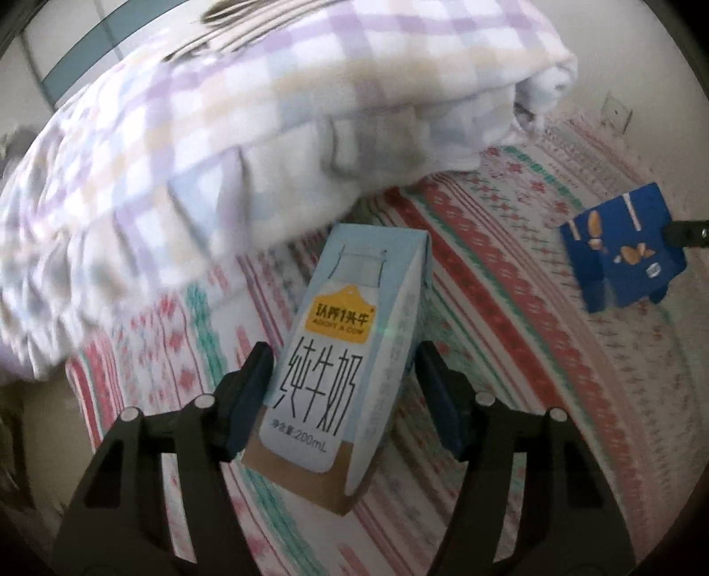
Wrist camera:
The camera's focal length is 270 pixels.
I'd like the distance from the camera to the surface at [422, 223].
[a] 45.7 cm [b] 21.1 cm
b
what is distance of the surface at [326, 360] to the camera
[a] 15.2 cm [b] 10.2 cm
b
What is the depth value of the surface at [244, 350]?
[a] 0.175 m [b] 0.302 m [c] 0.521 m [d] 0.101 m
a
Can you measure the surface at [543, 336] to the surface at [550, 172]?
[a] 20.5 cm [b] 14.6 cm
a
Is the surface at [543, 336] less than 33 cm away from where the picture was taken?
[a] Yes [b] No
a
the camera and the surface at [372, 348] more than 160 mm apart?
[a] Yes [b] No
b
